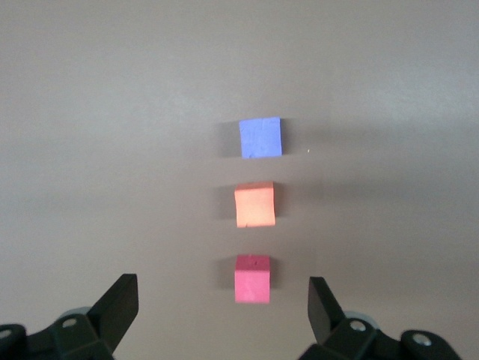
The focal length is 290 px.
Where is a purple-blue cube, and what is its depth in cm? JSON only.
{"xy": [260, 136], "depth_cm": 44.1}
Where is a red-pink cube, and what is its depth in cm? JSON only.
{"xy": [252, 277], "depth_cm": 49.3}
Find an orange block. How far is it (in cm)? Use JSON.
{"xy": [255, 204], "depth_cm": 46.6}
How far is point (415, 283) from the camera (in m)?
0.539
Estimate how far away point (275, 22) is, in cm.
45.9
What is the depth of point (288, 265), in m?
0.547
